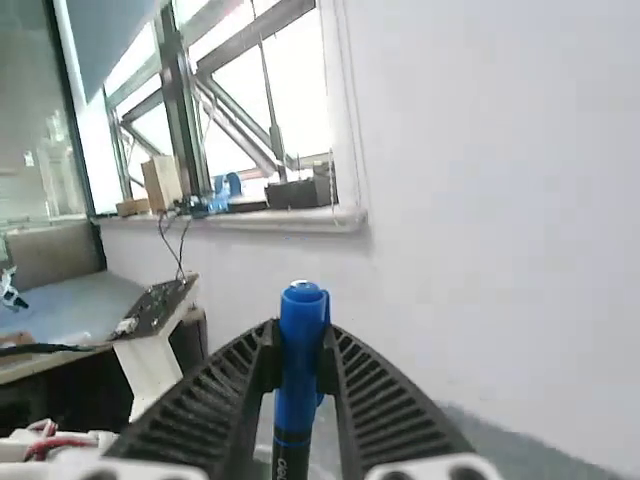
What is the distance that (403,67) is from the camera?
1.912 feet

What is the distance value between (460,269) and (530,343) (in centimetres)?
11.7

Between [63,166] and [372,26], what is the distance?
2.030 m

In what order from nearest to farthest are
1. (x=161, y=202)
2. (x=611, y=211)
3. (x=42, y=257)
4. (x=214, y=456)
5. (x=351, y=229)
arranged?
(x=214, y=456) → (x=611, y=211) → (x=351, y=229) → (x=161, y=202) → (x=42, y=257)

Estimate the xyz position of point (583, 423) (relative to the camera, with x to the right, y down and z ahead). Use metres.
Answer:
(0.268, 0.192, 0.475)

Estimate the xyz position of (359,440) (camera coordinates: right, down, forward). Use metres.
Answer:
(0.006, 0.037, 0.085)

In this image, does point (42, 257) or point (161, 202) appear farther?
point (42, 257)

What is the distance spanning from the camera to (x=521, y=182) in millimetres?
488

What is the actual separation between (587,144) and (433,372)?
363 millimetres

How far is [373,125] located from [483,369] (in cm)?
35.9

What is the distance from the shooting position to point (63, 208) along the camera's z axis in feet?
6.998

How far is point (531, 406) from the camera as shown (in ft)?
1.720

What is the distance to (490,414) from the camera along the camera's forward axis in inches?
22.47

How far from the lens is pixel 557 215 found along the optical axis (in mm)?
464

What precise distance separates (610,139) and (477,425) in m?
0.359

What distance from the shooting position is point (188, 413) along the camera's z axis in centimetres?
8.8

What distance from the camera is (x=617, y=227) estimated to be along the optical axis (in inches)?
16.58

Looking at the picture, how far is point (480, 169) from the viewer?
1.719ft

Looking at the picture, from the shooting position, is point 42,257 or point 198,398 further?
point 42,257

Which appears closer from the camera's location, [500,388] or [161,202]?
[500,388]

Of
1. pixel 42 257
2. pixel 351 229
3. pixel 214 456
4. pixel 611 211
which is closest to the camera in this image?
pixel 214 456

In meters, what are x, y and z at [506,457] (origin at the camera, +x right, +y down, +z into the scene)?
(0.196, 0.238, 0.498)

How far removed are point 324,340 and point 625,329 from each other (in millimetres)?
426
